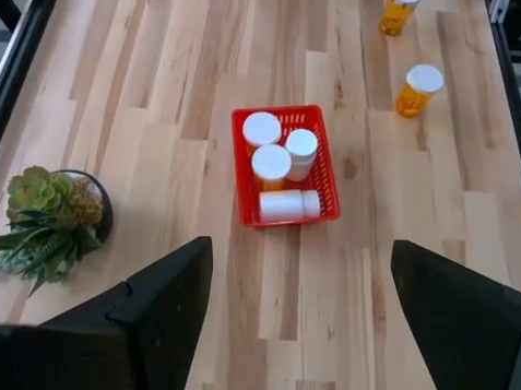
The small green potted plant, compared to the red basket at pixel <298, 117>, appears on the left side in the image.
Along the image's vertical axis, the small green potted plant is displaced from the red basket at pixel <298, 117> in this direction: down.
To place the white cap at pixel <424, 78> at the red basket at pixel <298, 117>, the robot would have to move it horizontally to the left in the image.
Toward the white cap at pixel <424, 78>, the small green potted plant must move in the image in this vertical direction: up.
